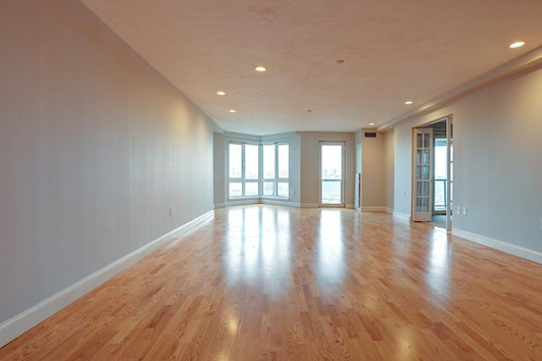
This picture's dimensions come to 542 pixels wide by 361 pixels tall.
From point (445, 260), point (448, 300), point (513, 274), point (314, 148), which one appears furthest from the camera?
point (314, 148)

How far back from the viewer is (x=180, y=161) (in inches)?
217

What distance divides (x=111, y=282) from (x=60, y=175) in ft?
3.84

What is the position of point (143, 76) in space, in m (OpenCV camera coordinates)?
(-1.56, -1.28, 3.94)

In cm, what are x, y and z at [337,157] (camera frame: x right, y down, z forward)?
(221, -76, 1025)

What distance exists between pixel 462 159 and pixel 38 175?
18.3 ft

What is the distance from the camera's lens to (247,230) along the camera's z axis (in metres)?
5.92

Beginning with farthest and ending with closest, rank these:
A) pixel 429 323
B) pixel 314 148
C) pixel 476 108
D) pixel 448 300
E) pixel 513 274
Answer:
pixel 314 148
pixel 476 108
pixel 513 274
pixel 448 300
pixel 429 323

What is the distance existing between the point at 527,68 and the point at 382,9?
7.88ft

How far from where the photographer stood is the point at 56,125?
2379 mm

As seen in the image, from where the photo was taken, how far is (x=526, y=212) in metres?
3.77

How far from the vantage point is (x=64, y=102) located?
248 centimetres

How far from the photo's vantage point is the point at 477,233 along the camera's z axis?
4700 mm

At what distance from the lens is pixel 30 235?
6.98 feet

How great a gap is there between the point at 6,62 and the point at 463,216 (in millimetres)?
5850

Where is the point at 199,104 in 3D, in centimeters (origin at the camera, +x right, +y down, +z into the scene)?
(-143, -154, 642)

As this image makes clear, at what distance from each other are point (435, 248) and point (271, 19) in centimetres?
370

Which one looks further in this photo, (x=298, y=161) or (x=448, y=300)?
(x=298, y=161)

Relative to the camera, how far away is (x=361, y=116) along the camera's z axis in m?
7.50

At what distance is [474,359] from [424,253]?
2579 millimetres

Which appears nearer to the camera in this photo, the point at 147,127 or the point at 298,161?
the point at 147,127

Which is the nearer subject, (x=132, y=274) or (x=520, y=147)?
(x=132, y=274)

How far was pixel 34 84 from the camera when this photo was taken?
217cm
